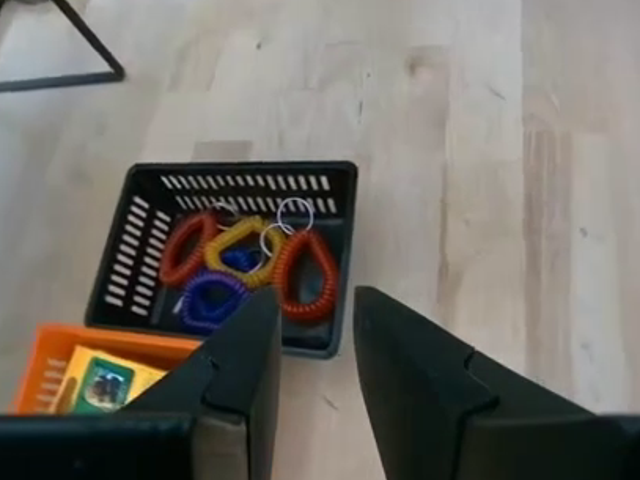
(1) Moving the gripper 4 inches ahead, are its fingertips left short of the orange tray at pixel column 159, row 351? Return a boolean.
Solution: true
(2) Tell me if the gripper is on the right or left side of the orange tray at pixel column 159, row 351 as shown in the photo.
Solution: right
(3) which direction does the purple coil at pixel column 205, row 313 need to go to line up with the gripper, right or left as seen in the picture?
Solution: right
